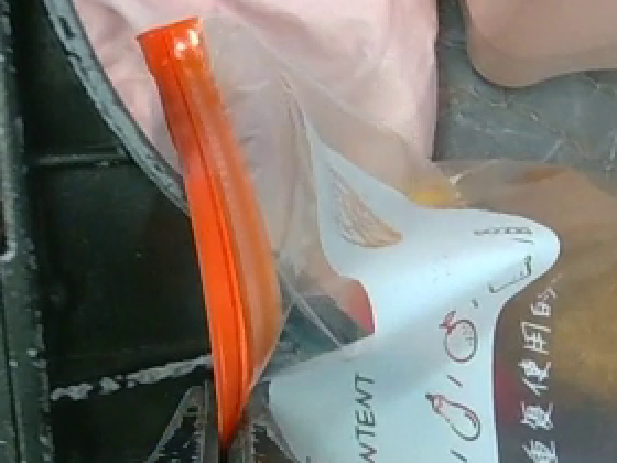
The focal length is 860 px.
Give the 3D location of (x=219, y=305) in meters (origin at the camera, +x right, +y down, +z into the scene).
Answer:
(-0.013, 0.011, 0.124)

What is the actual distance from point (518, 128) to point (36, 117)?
24.1 centimetres

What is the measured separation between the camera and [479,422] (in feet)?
0.545

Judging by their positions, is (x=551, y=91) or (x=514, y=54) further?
(x=551, y=91)

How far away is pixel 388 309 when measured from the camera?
0.160 metres

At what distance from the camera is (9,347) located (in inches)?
5.29

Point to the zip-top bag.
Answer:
(501,322)

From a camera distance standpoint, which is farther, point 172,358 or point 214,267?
point 172,358

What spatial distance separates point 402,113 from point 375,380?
6.86 inches

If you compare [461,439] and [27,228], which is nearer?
[27,228]

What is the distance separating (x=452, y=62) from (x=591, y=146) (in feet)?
0.205

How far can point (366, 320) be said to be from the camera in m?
0.157

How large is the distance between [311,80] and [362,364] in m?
0.178

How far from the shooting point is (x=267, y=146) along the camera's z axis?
149 mm

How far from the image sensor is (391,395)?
0.158 meters

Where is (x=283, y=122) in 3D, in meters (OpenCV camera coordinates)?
(-0.005, -0.019, 0.154)

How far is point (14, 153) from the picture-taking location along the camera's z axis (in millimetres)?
130

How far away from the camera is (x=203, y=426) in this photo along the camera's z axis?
0.118 metres
